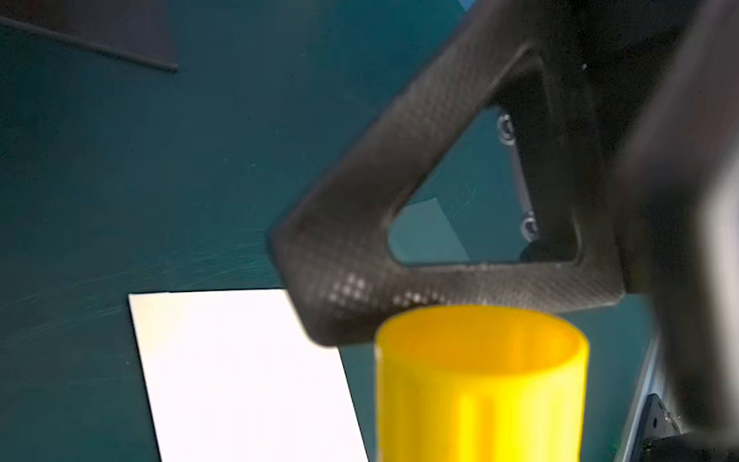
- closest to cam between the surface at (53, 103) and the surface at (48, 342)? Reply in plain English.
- The surface at (48, 342), I think.
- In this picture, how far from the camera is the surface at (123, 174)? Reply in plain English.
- Maybe 29.5 cm.
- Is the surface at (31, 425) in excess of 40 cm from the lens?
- nope
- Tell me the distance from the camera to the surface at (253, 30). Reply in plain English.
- About 40.0 cm from the camera.
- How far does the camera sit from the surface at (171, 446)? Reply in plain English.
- I'd say 23.9 cm.
